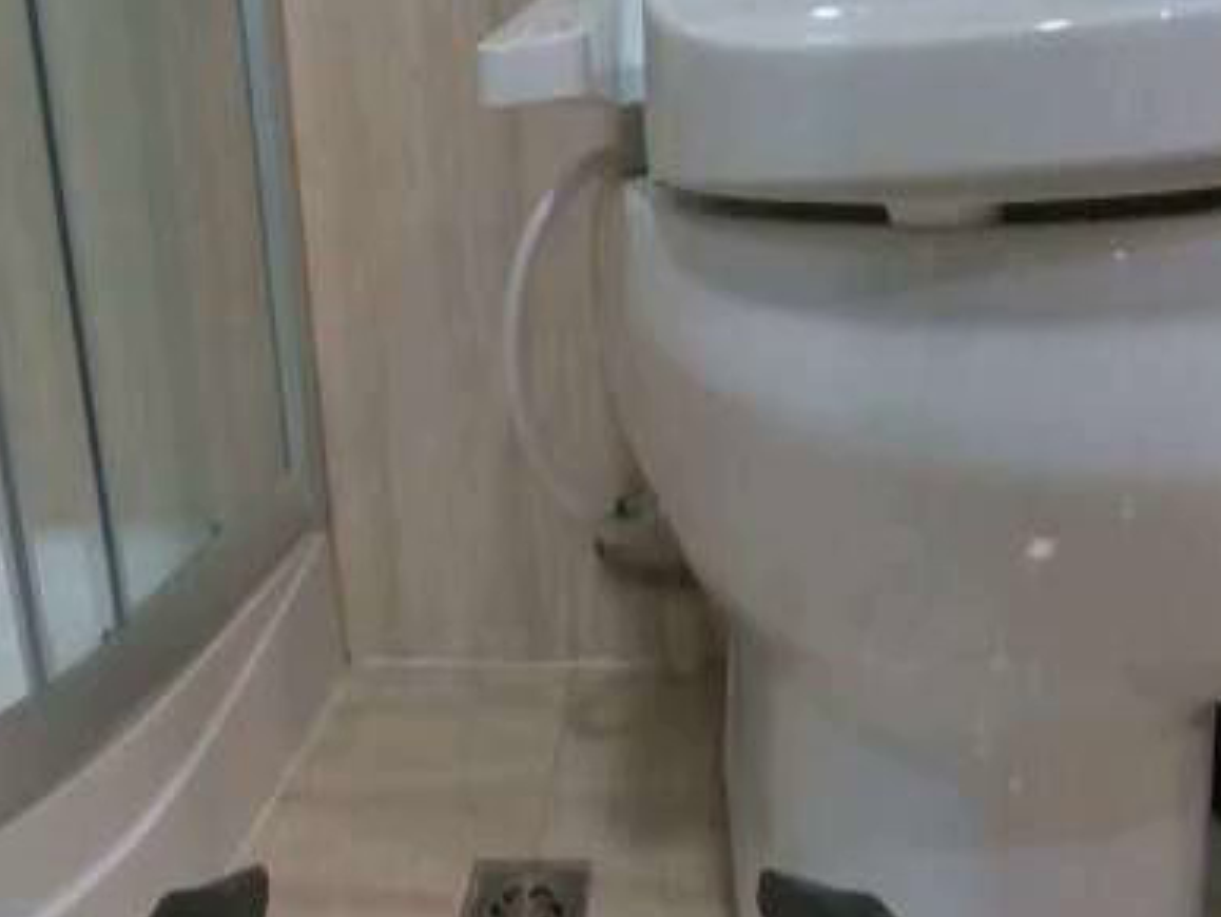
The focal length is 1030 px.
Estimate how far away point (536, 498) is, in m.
1.123
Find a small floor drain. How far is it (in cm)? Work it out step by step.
Position in the image: (526, 905)
Edges: (463, 905), (586, 905)
Span in pixels = 586 − 463 = 123 px
True span ≈ 10.2 cm
Distance = focal length × true span ÷ span in pixels = 1030 × 10.2 ÷ 123 = 85.4 cm
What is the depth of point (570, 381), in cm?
108.1
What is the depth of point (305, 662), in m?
1.102
